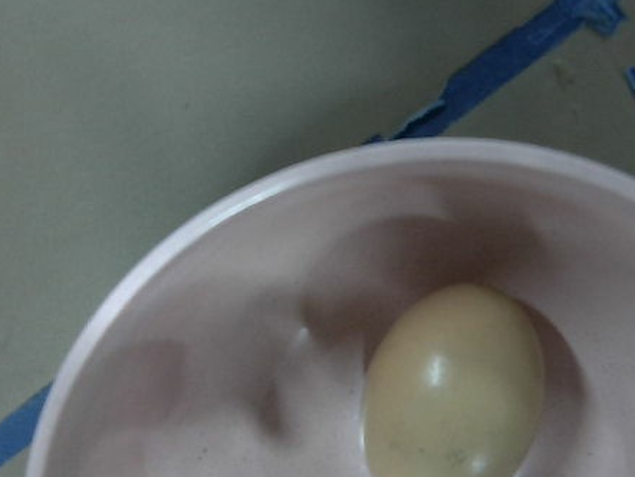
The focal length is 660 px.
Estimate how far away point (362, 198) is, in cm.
14.7
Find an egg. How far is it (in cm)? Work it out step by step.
Location: (454, 391)
Edges: (365, 393), (540, 409)
Size in pixels = sqrt((540 - 365)^2 + (409 - 393)^2) = 176 px
Real size: about 4.1 cm
Distance from the camera = focal length * real size / size in pixels = 660 * 4.1 / 176 = 15.4 cm
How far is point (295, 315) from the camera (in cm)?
17.3
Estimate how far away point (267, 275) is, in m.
0.16
